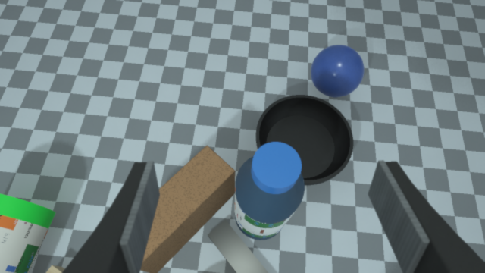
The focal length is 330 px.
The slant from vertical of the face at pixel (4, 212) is 61 deg.
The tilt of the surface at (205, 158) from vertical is 90 deg.
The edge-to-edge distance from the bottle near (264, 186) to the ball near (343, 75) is 0.120 meters.
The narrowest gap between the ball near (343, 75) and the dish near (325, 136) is 0.014 meters.
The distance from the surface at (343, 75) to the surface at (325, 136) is 0.067 meters.
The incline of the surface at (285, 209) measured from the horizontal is 66 deg.
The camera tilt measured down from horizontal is 65 deg.
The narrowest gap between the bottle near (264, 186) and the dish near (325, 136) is 0.009 meters.
